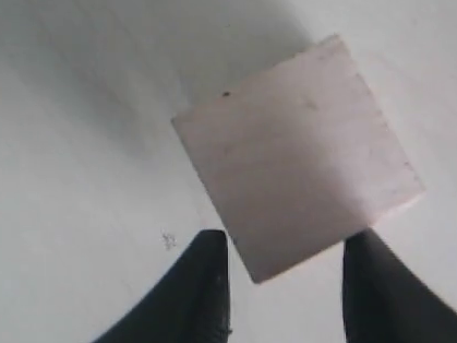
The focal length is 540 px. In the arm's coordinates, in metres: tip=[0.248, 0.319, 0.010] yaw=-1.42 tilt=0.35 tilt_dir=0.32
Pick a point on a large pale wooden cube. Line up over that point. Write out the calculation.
Large pale wooden cube: pixel (299, 161)
Going straight down, the gripper lands at: (287, 269)
Gap right in the image ≈ 0.002 m
Gap up in the image ≈ 0.025 m
Image right, in the arm's axes = (cos(yaw), sin(yaw)) = (cos(-1.42), sin(-1.42)) = (0.150, -0.989)
Image up, in the arm's axes = (-sin(yaw), cos(yaw)) = (0.989, 0.150)
Move = gap right · image right + gap up · image up = 0.002 · (0.150, -0.989) + 0.025 · (0.989, 0.150) = (0.025, 0.002) m
New position = tip + move = (0.248, 0.319) + (0.025, 0.002) = (0.273, 0.321) m
Length of the move = √(0.025² + 0.002²) = 0.025 m
Lined up before the move (within 0.02 m)? 0.025 ≥ 0.02, so no
